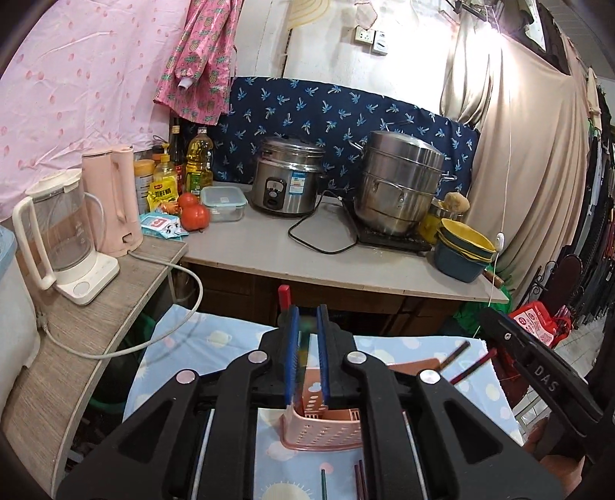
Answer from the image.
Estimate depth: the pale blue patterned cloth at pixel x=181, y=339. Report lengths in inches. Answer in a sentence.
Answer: It's about 14.3in away.
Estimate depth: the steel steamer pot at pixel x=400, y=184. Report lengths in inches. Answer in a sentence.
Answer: It's about 26.0in away.
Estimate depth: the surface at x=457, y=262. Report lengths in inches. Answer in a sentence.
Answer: It's about 25.5in away.
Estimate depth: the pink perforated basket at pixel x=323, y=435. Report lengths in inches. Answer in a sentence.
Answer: It's about 8.2in away.
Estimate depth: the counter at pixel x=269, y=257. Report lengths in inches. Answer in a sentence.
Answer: It's about 23.5in away.
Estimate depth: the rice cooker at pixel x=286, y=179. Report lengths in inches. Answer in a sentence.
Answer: It's about 29.2in away.
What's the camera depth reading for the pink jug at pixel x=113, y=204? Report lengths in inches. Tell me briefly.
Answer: Looks like 14.3in.
